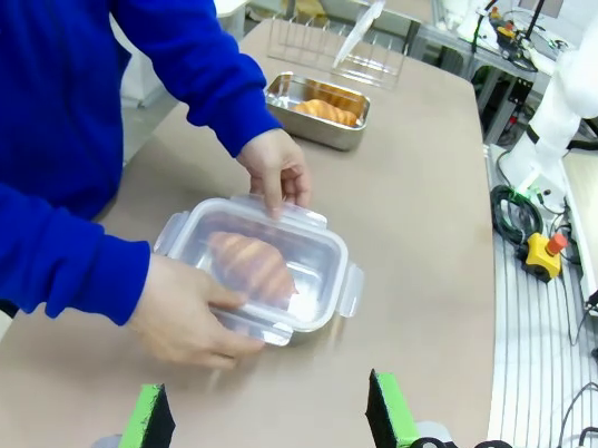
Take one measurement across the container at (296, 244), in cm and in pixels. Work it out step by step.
Actual size ≈ 20.3 cm
Edges: (207, 201), (325, 324)
Size in pixels = √((325 - 207)² + (324 - 201)²) = 170 px
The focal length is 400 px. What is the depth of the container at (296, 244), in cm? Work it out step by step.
Distance = focal length · actual size / size in pixels = 400 · 20.3 / 170 = 47.8 cm
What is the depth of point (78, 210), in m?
0.506
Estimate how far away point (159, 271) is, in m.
0.336
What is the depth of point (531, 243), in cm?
73.6
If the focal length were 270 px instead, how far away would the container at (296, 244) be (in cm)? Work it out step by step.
Distance = focal length · actual size / size in pixels = 270 · 20.3 / 170 = 32.2 cm
